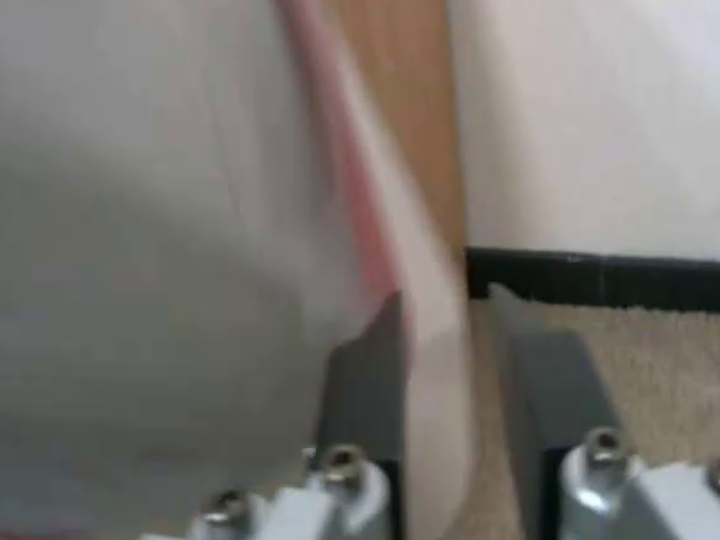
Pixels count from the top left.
**Please report the distance between the lens and point [718, 419]. Spell it out.**
Fifty-four centimetres.

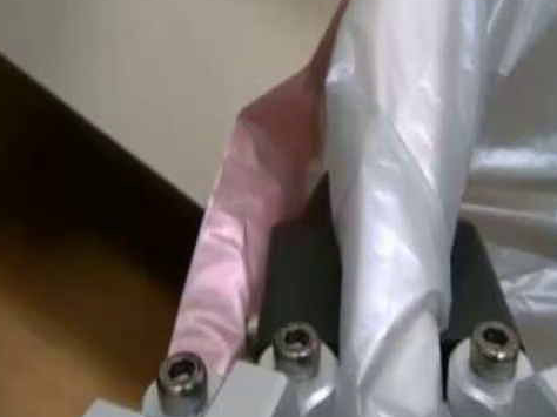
**Please report the distance between the lens and point [205, 170]. Spell it out.**
Thirty-two centimetres.

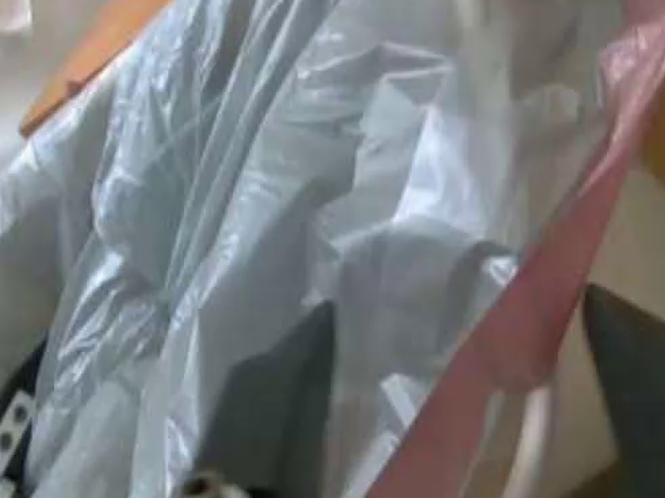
**Please report the distance between the lens and point [57, 221]. Spell it out.**
Twenty-four centimetres.

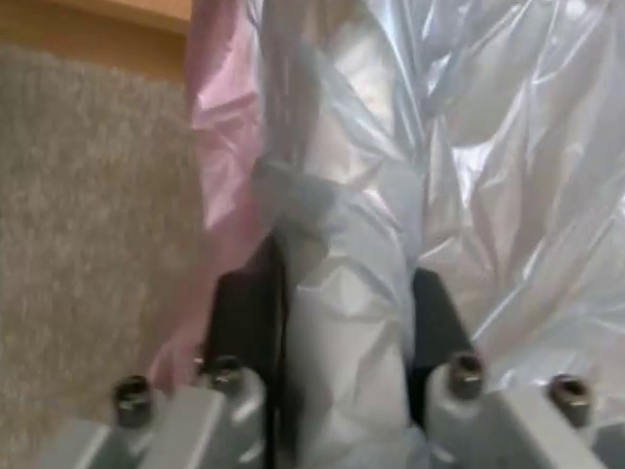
**Please report the distance between the lens and point [122, 288]. Spell it out.**
Thirty-three centimetres.

